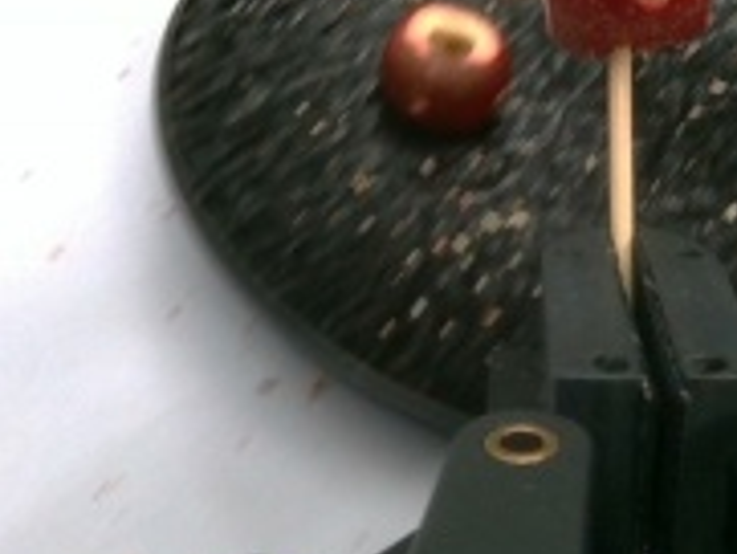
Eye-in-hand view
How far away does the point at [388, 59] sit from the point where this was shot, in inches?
7.9 in

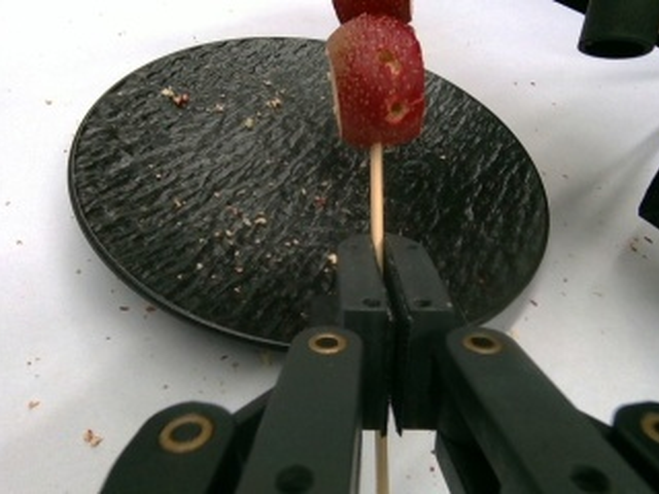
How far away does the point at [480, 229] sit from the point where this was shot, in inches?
7.6 in

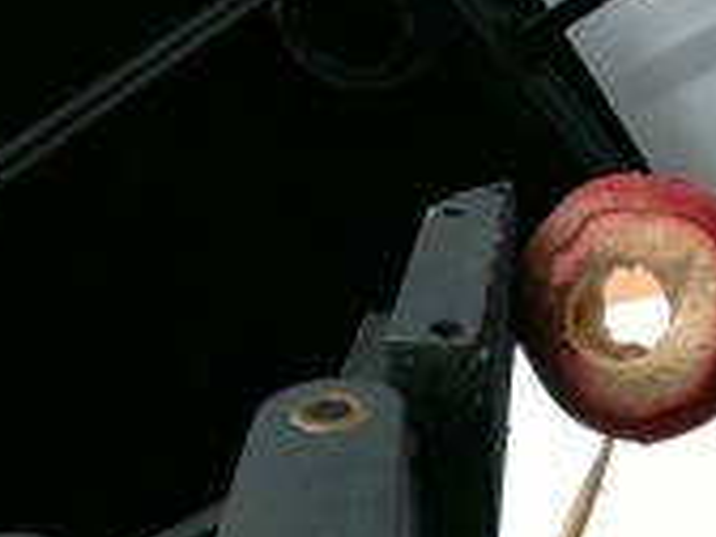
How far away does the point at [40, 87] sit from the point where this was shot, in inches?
51.8 in

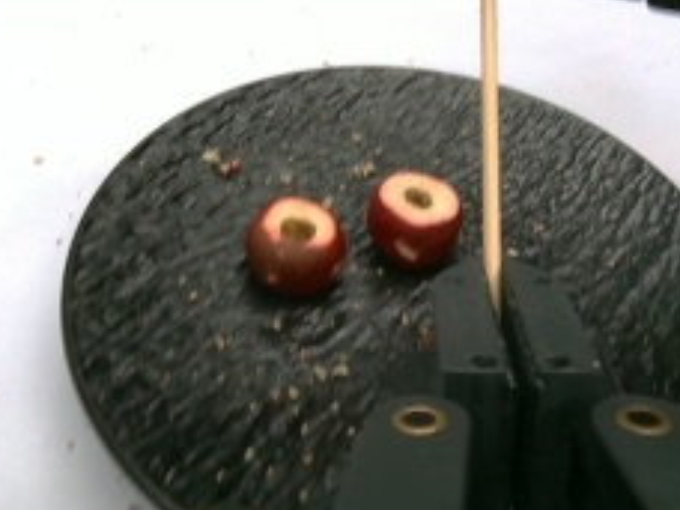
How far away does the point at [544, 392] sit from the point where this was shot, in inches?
2.9 in

